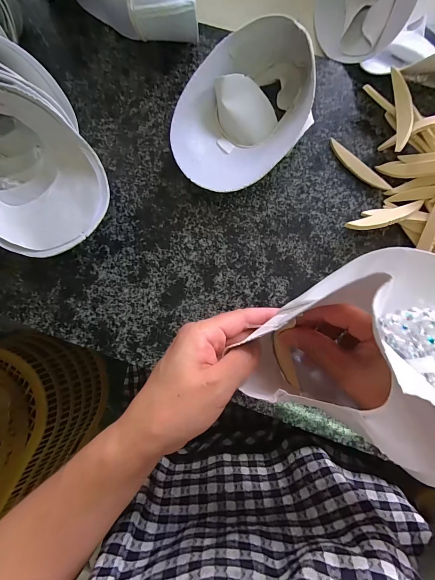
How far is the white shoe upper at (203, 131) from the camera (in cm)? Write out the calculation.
Edge pixels: (307, 32), (187, 178)
True size ≈ 19.1 cm
Size in the image = √((307 − 187)² + (178 − 32)²) = 189 px
Focal length ≈ 300 px
Distance = focal length × true size ÷ size in the image = 300 × 19.1 ÷ 189 = 30.3 cm
